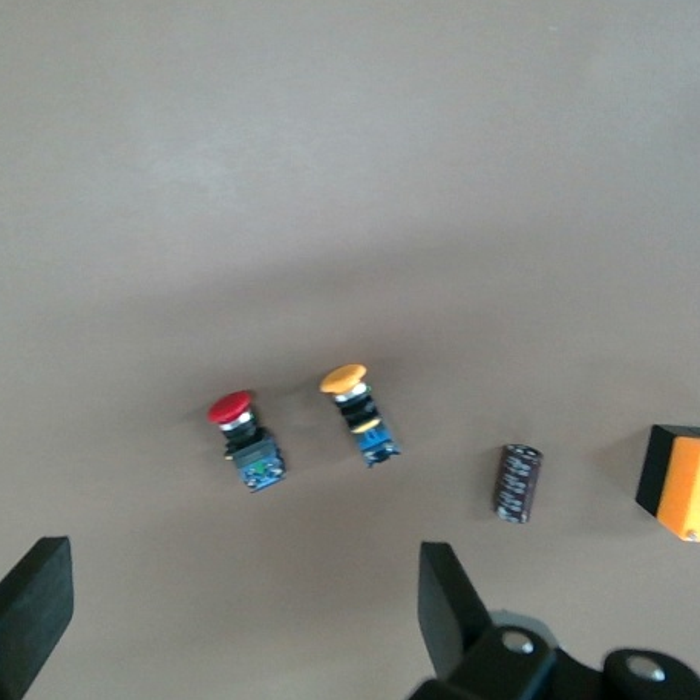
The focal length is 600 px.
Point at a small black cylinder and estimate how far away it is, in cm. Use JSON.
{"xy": [521, 481], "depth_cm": 49.5}
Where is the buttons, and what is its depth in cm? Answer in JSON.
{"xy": [259, 461], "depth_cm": 48.6}
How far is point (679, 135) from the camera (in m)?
0.462
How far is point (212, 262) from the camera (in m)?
0.476
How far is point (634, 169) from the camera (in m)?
0.467
